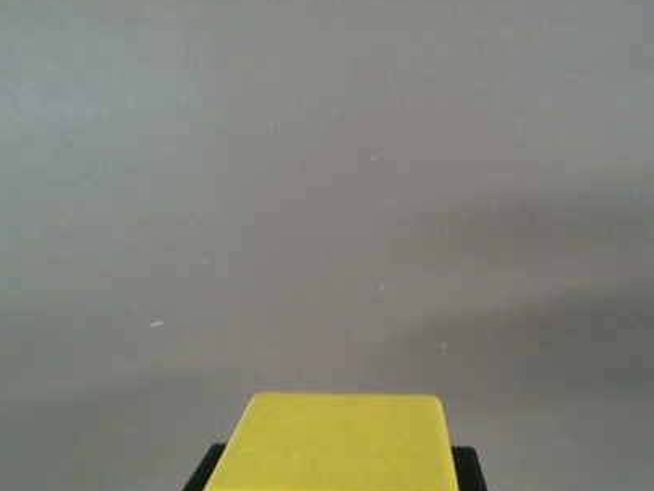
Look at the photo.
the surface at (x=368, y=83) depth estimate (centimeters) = 31
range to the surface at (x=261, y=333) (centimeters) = 34
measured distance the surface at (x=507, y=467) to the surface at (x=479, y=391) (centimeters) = 5
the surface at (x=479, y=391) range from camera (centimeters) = 34
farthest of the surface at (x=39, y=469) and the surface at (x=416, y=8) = surface at (x=39, y=469)
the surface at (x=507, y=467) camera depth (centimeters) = 35
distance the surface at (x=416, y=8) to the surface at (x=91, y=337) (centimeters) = 24
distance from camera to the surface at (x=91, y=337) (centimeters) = 34
